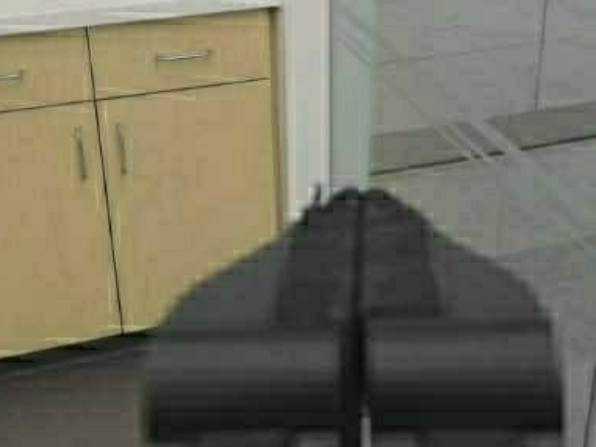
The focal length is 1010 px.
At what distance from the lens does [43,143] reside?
1.80m

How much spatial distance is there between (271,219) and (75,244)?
1.214 feet

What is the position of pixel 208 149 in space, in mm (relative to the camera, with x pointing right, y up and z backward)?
(-165, 139, -1899)

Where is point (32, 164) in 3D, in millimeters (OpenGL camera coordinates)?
(-465, 104, -1817)

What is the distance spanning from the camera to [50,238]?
189.2cm

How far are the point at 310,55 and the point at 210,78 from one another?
0.19 metres

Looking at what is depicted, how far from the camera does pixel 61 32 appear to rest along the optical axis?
171.4 centimetres

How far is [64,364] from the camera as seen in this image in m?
2.11

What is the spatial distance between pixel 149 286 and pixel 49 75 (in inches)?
18.52

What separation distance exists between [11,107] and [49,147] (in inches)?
3.92

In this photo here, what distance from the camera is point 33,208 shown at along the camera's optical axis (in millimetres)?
1856

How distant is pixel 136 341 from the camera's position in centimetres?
211.9

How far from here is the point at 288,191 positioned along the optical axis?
76.74 inches

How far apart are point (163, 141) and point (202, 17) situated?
0.24 meters

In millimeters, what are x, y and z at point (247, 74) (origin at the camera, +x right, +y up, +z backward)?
(-92, 274, -1849)

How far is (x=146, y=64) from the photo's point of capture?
178.5cm

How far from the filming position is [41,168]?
1.82 metres

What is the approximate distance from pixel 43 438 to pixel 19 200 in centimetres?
44.6
